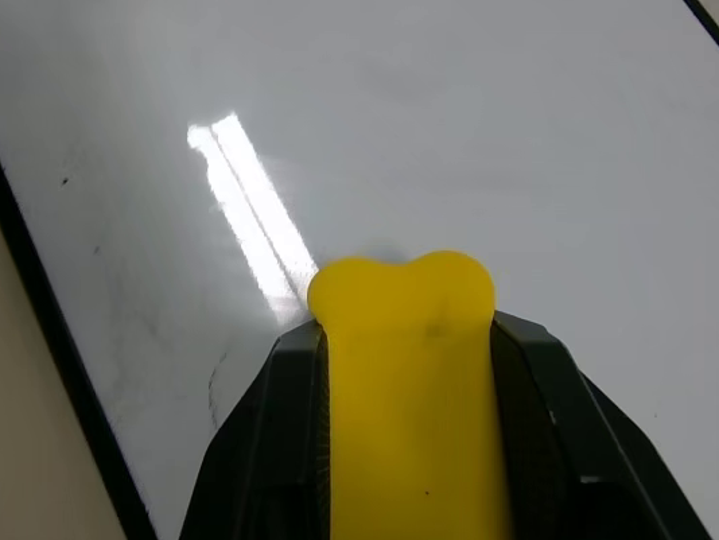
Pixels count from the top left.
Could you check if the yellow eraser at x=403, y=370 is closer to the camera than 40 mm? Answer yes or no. No
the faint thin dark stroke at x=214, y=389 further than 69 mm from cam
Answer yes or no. Yes
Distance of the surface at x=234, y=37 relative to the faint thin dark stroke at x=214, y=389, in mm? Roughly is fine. Around 84 mm
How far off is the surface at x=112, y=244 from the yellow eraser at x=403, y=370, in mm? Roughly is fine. Around 65 mm
